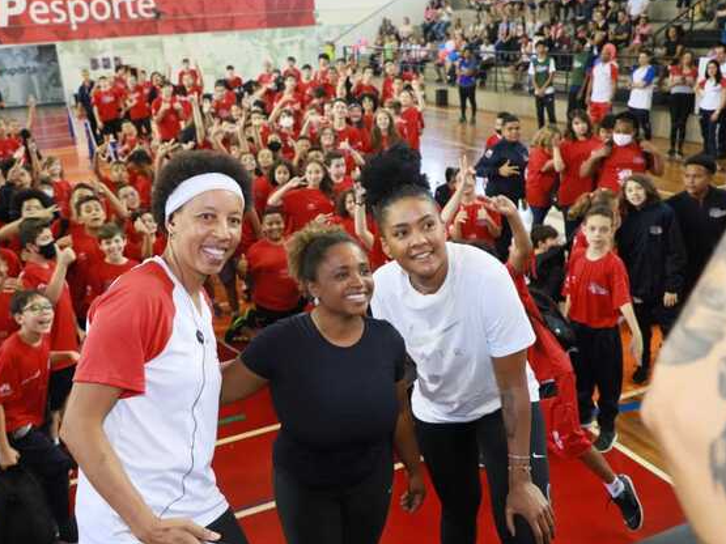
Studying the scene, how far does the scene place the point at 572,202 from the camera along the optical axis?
7.82 metres

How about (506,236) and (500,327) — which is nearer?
(500,327)

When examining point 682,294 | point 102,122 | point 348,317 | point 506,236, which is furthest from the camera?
point 102,122

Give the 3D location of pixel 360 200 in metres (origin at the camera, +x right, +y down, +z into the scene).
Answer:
(-0.02, -0.51, 5.23)

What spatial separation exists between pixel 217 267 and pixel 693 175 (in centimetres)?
470

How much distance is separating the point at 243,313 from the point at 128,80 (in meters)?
11.0

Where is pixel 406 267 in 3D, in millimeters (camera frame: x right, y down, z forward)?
(159, -16, 2674)

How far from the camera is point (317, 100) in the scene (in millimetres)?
13289

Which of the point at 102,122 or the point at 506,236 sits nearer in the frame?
the point at 506,236

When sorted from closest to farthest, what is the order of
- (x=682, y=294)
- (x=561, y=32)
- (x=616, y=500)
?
(x=616, y=500) → (x=682, y=294) → (x=561, y=32)

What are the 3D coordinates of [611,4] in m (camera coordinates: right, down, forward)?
(6.46, -6.96, 19.11)

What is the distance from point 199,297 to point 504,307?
1091 millimetres

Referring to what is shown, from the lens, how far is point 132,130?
11120 millimetres

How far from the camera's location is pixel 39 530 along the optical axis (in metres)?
3.97

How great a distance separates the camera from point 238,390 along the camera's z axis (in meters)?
2.50

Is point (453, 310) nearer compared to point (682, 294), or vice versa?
point (453, 310)

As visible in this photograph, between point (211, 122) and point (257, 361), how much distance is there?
10.8 meters

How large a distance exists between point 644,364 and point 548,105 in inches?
486

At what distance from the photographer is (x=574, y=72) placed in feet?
56.4

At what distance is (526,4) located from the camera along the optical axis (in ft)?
78.5

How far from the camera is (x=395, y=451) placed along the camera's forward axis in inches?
122

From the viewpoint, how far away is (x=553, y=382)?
12.0 feet

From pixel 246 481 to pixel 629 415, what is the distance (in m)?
2.93
